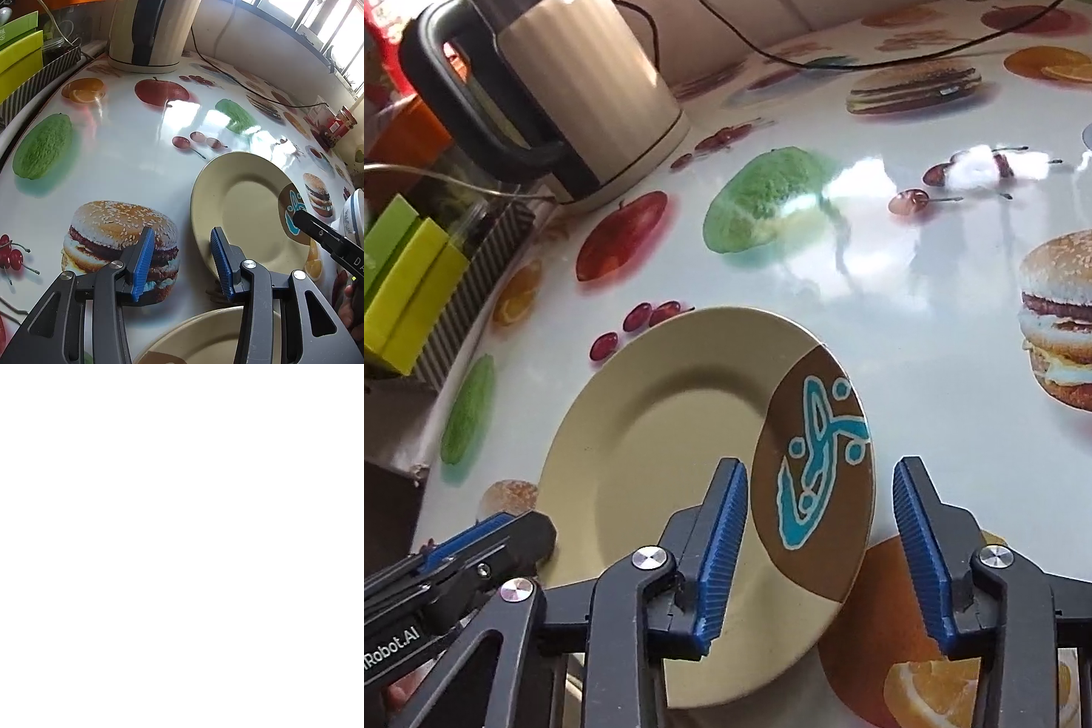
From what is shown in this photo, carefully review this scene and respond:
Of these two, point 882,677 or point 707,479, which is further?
point 707,479

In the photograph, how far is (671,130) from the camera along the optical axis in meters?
0.352

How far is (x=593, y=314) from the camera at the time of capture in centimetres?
27.4

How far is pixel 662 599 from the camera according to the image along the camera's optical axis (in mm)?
75

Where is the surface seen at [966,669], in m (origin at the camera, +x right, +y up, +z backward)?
(0.060, -0.085, -0.090)

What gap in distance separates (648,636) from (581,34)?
1.206ft

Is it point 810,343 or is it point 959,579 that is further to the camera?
point 810,343

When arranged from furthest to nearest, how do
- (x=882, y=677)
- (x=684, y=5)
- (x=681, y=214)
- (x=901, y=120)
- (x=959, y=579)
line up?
(x=684, y=5), (x=681, y=214), (x=901, y=120), (x=882, y=677), (x=959, y=579)

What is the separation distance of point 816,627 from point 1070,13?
0.463 metres

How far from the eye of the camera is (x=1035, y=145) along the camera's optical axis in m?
0.165

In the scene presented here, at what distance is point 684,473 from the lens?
16.5 cm

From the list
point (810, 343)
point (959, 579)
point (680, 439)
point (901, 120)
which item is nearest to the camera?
point (959, 579)

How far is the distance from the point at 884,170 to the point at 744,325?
0.117 metres

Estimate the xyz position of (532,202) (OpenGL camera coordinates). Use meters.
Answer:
(-0.243, 0.187, -0.488)

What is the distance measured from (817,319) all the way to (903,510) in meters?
0.097

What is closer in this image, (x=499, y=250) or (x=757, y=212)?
(x=757, y=212)

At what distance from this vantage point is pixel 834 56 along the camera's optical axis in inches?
12.85

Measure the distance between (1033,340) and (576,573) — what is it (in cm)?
19.2

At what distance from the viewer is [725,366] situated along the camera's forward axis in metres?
0.173

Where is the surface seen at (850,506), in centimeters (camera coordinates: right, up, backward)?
(3.2, -3.9, -11.5)

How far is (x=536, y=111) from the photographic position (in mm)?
290

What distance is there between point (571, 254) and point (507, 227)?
0.551 feet

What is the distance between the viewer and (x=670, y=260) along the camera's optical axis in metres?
0.259
